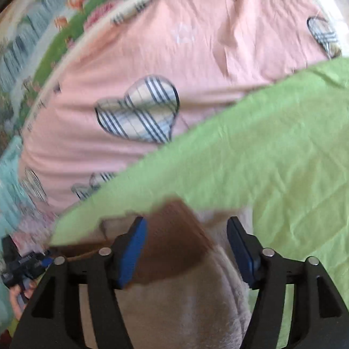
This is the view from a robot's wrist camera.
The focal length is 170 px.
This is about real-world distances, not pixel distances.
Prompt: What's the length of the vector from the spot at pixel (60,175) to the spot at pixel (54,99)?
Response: roughly 24.7 cm

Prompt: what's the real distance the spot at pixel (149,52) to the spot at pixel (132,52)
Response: roughly 4.2 cm

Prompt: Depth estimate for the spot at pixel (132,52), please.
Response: roughly 30.0 cm

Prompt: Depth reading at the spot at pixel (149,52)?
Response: roughly 29.9 cm

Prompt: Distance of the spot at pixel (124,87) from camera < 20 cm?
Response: nope

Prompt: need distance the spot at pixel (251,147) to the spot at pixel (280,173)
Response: roughly 7.3 cm

